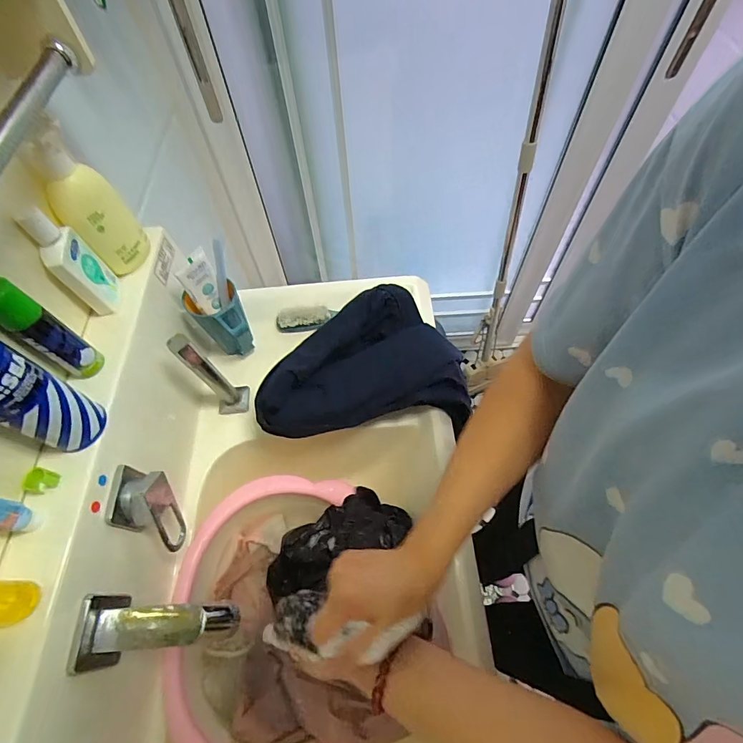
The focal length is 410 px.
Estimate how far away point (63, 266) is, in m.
0.434
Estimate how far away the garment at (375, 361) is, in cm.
56.4
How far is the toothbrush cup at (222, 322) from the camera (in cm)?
59.8
